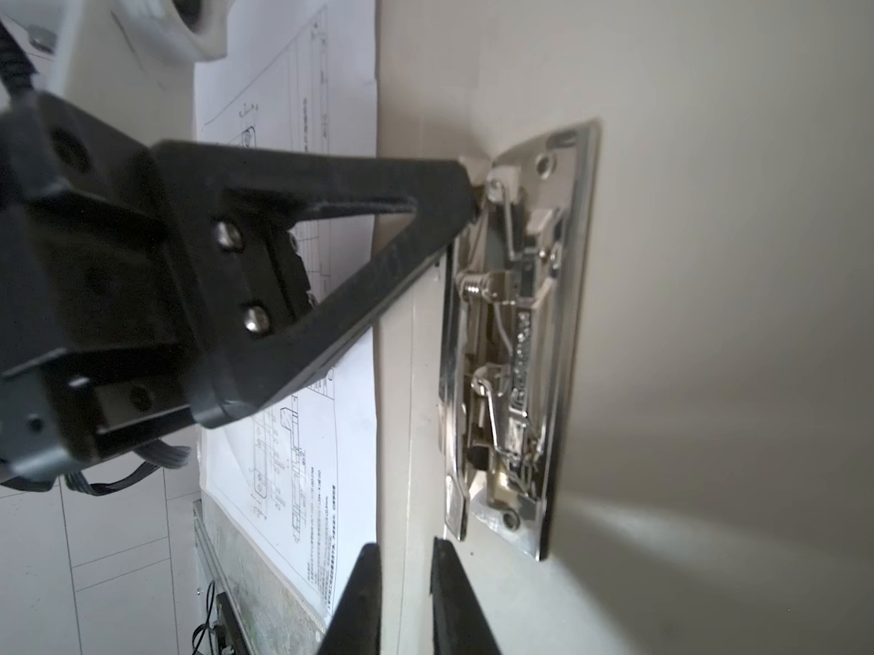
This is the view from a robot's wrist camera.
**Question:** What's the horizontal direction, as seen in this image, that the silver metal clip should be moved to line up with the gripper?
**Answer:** Left

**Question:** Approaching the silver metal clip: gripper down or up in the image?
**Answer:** Up

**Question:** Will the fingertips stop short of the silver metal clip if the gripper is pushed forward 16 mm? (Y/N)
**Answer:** Y

